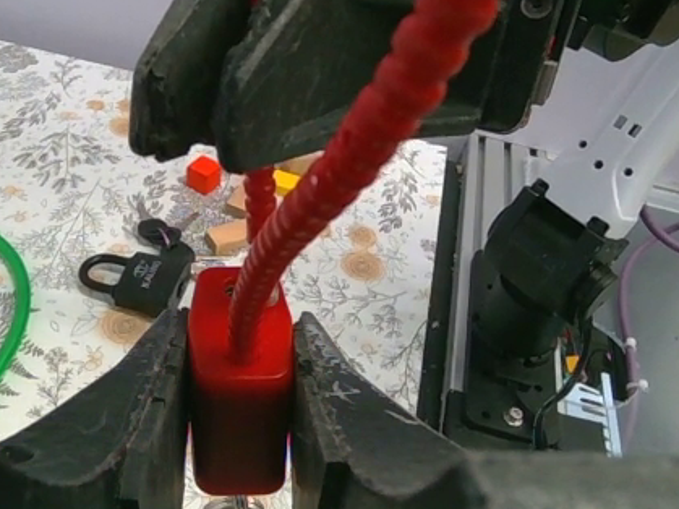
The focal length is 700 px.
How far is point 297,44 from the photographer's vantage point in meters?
0.093

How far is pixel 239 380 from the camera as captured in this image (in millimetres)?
113

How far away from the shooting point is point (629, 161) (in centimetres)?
47.3

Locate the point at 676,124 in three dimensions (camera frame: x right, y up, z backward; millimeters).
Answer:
(208, 82, -463)

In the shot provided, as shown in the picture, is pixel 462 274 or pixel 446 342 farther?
pixel 462 274

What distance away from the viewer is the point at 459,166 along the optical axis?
31.71 inches

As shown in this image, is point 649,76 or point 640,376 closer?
point 649,76

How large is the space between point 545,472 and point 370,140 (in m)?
0.040

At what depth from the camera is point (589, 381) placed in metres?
0.596

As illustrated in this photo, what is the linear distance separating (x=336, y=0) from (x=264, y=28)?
0.016 m

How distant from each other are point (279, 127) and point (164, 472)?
0.050 meters

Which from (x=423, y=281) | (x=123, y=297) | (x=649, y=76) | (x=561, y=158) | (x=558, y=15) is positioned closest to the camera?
(x=558, y=15)

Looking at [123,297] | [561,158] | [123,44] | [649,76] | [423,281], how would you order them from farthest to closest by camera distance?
[123,44], [423,281], [123,297], [561,158], [649,76]

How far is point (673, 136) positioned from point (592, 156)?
0.048m

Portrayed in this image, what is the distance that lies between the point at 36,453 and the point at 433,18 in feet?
0.191

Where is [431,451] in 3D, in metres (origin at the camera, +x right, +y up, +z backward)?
(0.010, -0.021, -0.078)

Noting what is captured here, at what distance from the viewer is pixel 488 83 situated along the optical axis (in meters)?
0.146

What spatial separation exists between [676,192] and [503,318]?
38.6 centimetres

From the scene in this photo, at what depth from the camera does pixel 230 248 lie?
0.622 m

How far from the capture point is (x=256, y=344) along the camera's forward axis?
4.57 inches

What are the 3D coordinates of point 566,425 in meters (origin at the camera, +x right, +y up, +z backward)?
(0.169, -0.129, -0.556)

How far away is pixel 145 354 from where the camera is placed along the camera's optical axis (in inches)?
4.37

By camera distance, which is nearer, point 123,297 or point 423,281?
point 123,297
